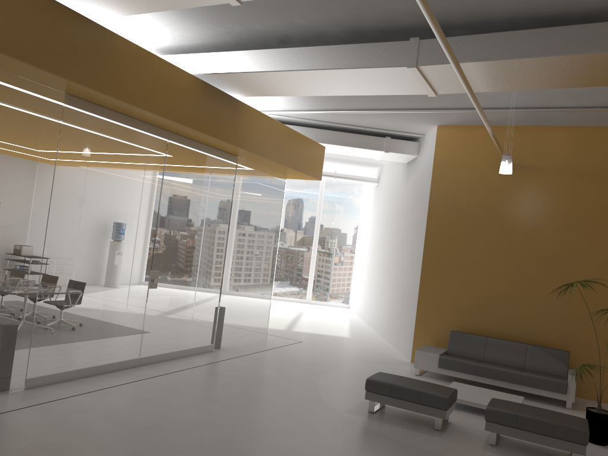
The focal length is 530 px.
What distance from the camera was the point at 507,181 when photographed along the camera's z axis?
30.7ft

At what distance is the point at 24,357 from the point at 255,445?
2746 mm

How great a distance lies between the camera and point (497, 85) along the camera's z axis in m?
6.09

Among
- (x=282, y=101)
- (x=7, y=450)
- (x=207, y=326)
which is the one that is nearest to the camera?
(x=7, y=450)

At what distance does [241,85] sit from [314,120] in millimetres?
3551

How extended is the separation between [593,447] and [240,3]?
621 cm

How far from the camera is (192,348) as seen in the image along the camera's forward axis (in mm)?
8269

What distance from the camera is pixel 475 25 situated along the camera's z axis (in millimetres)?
5689

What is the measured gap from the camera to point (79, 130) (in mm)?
6067

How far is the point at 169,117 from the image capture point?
6636mm

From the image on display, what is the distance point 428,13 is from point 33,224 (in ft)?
14.7

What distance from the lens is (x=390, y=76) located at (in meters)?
6.20

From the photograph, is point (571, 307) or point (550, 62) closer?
point (550, 62)

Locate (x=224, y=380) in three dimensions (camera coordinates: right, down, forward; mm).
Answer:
(-1061, 2046, 7047)

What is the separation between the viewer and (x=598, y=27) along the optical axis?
498 centimetres

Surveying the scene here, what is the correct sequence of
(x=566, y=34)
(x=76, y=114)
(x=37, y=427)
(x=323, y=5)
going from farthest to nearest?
(x=76, y=114)
(x=323, y=5)
(x=566, y=34)
(x=37, y=427)

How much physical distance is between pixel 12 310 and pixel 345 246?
13.2m

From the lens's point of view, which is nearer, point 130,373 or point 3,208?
point 3,208

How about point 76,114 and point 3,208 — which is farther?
point 76,114

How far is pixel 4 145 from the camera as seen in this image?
17.3 feet

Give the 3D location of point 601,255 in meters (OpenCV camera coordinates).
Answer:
(4.87, 0.45, 8.62)

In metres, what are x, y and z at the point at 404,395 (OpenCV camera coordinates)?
(1.18, 1.97, 6.19)

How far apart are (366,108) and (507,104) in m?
2.40
